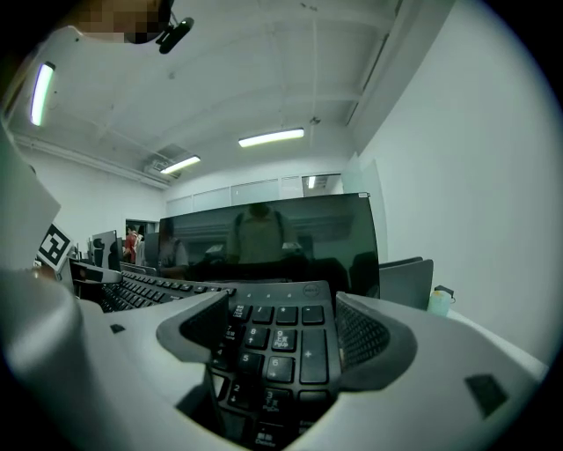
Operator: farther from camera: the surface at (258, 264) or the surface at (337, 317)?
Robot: surface at (258, 264)
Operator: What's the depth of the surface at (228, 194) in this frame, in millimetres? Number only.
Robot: 2947
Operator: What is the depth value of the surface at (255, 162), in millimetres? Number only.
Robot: 2830
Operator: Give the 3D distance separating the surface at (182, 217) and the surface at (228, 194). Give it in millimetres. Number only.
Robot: 2891
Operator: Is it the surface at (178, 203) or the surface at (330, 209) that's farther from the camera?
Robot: surface at (178, 203)
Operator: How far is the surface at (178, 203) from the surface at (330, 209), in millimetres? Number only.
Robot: 4233
